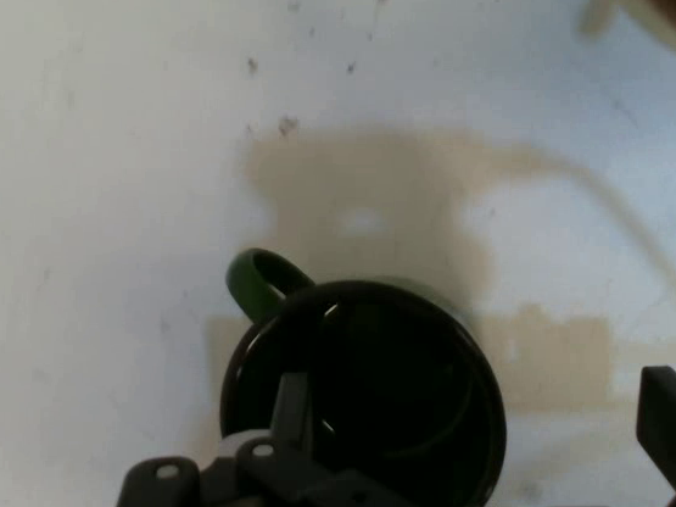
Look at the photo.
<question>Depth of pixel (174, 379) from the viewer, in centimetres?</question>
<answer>Approx. 32.4 cm.</answer>
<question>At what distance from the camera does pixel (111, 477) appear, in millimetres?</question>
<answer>Approx. 334 mm.</answer>
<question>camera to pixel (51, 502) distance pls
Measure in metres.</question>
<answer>Approx. 0.341 m.</answer>
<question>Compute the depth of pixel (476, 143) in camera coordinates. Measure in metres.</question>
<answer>Approx. 0.289 m.</answer>
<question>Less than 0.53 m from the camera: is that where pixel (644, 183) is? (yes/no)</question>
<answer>Yes.</answer>
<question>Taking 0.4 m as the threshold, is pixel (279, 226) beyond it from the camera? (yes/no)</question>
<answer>No.</answer>
